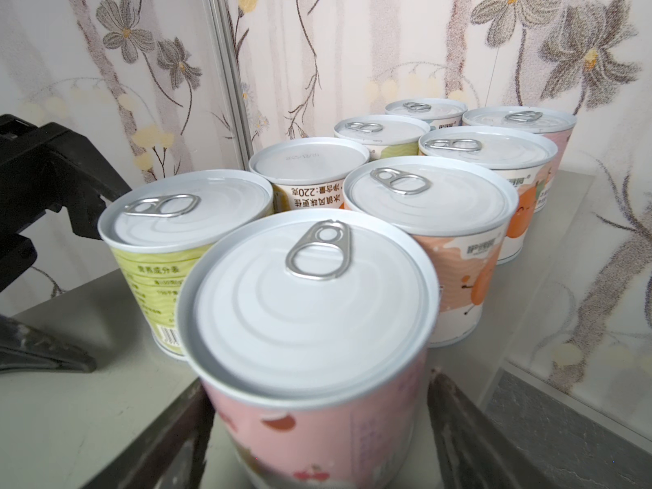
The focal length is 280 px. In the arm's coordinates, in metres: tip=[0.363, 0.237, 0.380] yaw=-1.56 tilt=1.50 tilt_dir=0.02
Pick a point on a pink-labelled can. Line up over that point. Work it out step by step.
Pink-labelled can: pixel (308, 299)
Going straight down, the gripper lands at: (317, 392)
Gap right in the picture ≈ 0.000 m
Gap up in the picture ≈ 0.004 m
Picture right, in the arm's axes = (cos(yaw), sin(yaw)) = (cos(-1.56), sin(-1.56)) = (0.011, -1.000)
Picture up, in the arm's axes = (-sin(yaw), cos(yaw)) = (1.000, 0.011)
Move = gap right * picture right + gap up * picture up = 0.000 * (0.011, -1.000) + 0.004 * (1.000, 0.011) = (0.004, 0.000) m
Goal = tip + move = (0.363, 0.237) + (0.004, 0.000) = (0.367, 0.237) m
Length of the move = sqrt(0.004^2 + 0.000^2) = 0.004 m
Already lined up (within 0.02 m)? 0.004 < 0.02, so yes
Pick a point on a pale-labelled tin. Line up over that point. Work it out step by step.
Pale-labelled tin: pixel (161, 225)
Going straight down, the gripper lands at: (317, 392)
Gap right in the picture ≈ -0.065 m
Gap up in the picture ≈ 0.050 m
Picture right, in the arm's axes = (cos(yaw), sin(yaw)) = (cos(-1.56), sin(-1.56)) = (0.011, -1.000)
Picture up, in the arm's axes = (-sin(yaw), cos(yaw)) = (1.000, 0.011)
Move = gap right * picture right + gap up * picture up = -0.065 * (0.011, -1.000) + 0.050 * (1.000, 0.011) = (0.049, 0.066) m
Goal = tip + move = (0.363, 0.237) + (0.049, 0.066) = (0.412, 0.303) m
Length of the move = sqrt(0.049^2 + 0.066^2) = 0.082 m
Already lined up (within 0.02 m)? 0.082 >= 0.02, so no
